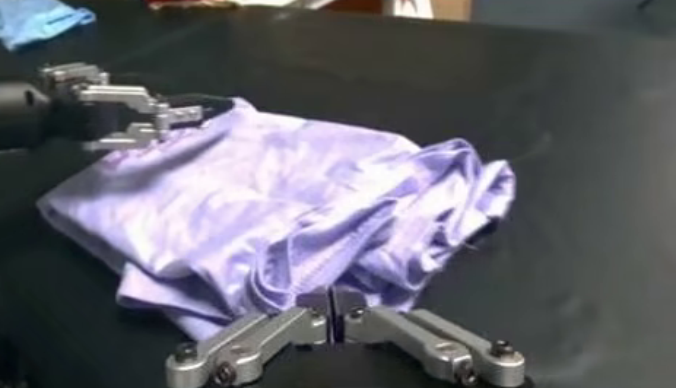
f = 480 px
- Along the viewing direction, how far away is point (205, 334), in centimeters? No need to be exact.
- Roughly 26 cm.
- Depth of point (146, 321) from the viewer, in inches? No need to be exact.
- Roughly 11 in.
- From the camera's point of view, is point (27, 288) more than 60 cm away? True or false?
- False.
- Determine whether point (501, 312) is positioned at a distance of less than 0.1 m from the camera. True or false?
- False.
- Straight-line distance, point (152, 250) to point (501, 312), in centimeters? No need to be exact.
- Roughly 20 cm.
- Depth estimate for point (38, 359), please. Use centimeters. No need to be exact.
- Roughly 27 cm.
